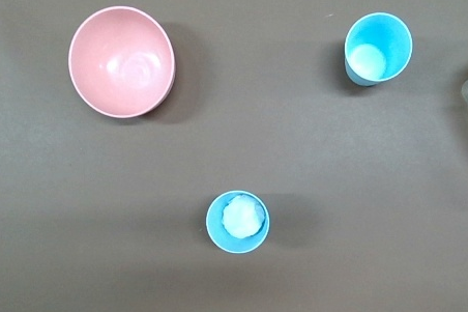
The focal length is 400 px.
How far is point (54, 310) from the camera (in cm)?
59.3
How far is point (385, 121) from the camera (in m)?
0.541
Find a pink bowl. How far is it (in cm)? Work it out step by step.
Location: (120, 51)
Edges: (121, 6), (121, 117)
Size in the image = 117 - 6 = 111 px
Real size ≈ 13.5 cm
Distance from the camera = focal length × real size / size in the image = 400 × 13.5 / 111 = 48.6 cm
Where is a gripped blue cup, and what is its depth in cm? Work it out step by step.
Location: (378, 40)
Edges: (378, 12), (378, 83)
Size in the image = 83 - 12 = 71 px
Real size ≈ 8.8 cm
Distance from the camera = focal length × real size / size in the image = 400 × 8.8 / 71 = 49.6 cm
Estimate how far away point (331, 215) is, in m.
0.559
